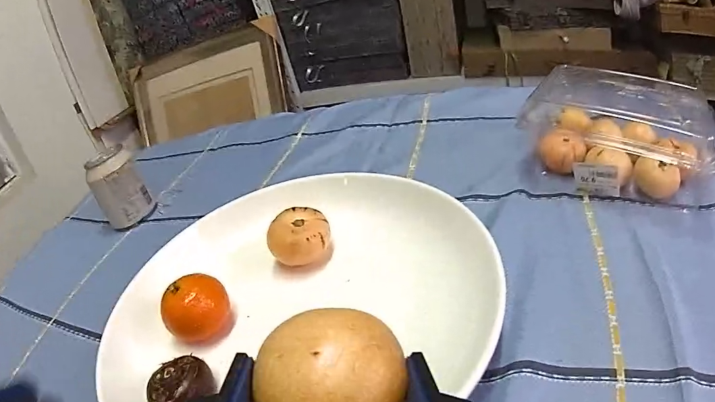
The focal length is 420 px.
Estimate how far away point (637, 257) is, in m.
0.222
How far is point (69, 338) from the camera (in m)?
0.322
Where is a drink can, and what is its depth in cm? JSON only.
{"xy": [119, 187], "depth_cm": 42.4}
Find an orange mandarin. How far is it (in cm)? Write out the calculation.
Location: (194, 307)
Opposite edges: (171, 283), (220, 331)
Apparent span = √((220 - 171)² + (331 - 283)²) = 69 px
True span ≈ 4.4 cm
Depth = focal length · true span / apparent span = 420 · 4.4 / 69 = 26.8 cm
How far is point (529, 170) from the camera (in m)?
0.328
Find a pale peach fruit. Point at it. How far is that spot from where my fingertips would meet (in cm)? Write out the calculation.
Where the fingertips would meet: at (330, 376), depth ≈ 12.9 cm
Pale peach fruit: at (300, 238), depth ≈ 27.9 cm
Ahead = object depth - fingertip depth = 27.9 - 12.9 = 15.0 cm
Right of the fingertips ≈ -1.9 cm
Down from the fingertips ≈ -5.2 cm
Total distance = √(ahead² + right² + down²) = √(15.0² + (-1.9)² + (-5.2)²) = 16.0 cm
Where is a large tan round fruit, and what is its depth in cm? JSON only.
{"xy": [331, 375], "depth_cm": 10.0}
